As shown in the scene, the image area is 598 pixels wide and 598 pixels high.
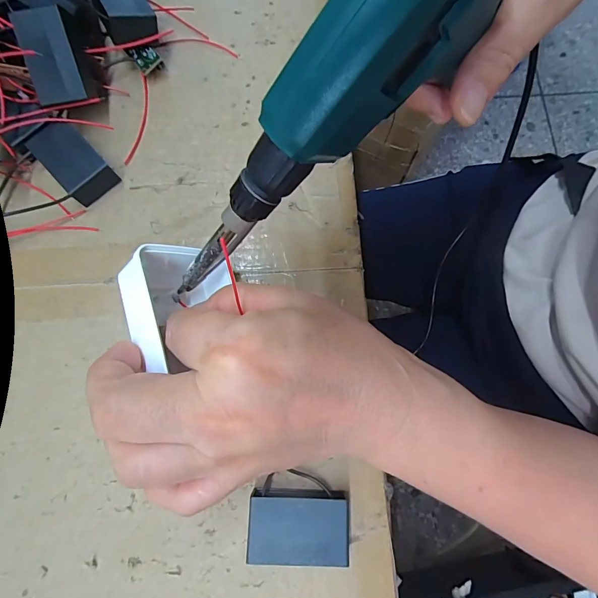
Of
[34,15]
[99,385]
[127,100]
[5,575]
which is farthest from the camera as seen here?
[127,100]

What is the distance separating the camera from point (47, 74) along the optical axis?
211 mm

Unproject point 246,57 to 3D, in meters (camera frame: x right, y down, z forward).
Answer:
(-0.037, -0.170, 0.252)

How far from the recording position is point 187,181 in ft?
0.753

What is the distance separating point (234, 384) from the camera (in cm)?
12.1

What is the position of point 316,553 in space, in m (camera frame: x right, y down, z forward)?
(0.008, 0.118, 0.166)

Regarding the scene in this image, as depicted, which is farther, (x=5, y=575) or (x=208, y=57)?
(x=208, y=57)

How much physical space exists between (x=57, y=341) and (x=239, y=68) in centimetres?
21.5

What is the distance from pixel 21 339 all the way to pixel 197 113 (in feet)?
0.585

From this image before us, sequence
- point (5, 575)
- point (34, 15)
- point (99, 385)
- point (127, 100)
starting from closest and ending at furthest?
point (99, 385) → point (5, 575) → point (34, 15) → point (127, 100)

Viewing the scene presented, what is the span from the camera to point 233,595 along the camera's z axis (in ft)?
0.582

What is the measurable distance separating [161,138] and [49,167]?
6.9 centimetres

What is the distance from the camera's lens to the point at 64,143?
21.7cm

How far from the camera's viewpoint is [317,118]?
111 millimetres

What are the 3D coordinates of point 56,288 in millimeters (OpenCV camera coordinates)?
(-144, -6, 212)

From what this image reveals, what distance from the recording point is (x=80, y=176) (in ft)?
0.699

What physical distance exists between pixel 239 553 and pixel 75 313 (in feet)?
0.526

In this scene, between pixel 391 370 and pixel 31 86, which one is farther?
pixel 31 86

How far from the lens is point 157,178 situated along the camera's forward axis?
0.754 feet

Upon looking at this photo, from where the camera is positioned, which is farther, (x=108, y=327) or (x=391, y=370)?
(x=108, y=327)

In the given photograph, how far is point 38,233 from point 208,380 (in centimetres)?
17.5

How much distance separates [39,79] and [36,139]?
35 millimetres

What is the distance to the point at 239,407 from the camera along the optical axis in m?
0.123
